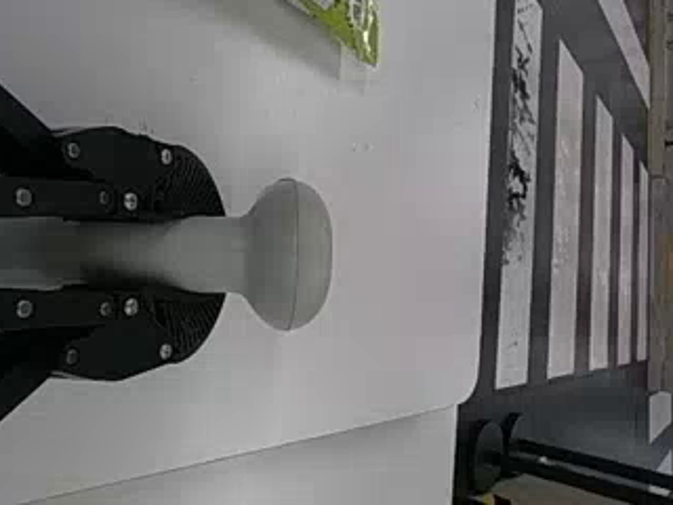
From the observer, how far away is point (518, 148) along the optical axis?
2.418 m

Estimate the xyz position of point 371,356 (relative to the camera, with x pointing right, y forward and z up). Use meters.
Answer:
(0.028, 0.361, -0.082)

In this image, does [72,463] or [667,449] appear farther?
[667,449]

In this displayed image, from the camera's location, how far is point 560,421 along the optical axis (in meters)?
2.898

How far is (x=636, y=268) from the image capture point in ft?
15.372

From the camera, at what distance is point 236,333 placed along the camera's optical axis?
0.275m

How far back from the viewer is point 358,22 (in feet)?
1.007

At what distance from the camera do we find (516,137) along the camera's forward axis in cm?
240.4

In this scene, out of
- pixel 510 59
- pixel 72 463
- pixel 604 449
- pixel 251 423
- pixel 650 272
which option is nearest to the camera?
pixel 72 463

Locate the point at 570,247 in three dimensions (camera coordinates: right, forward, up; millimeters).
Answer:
(1628, 3069, 37)

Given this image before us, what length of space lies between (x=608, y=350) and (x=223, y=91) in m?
4.405

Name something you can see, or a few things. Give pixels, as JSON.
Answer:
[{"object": "scanner", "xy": [289, 255]}]

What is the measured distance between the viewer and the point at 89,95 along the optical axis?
0.711 ft

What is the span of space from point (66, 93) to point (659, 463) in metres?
7.579

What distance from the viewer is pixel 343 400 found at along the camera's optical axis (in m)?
0.339

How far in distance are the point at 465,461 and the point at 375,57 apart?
2038 millimetres

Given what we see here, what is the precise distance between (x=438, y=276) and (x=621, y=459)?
16.150 ft
